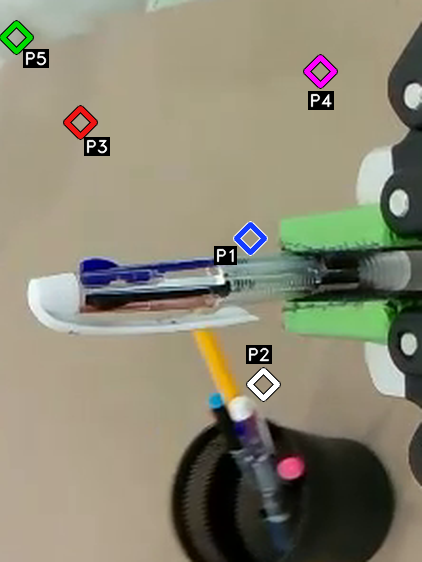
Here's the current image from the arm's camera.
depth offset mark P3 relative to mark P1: 19.7cm
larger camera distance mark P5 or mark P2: mark P5
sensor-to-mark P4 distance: 49.9cm
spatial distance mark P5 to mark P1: 158.8cm
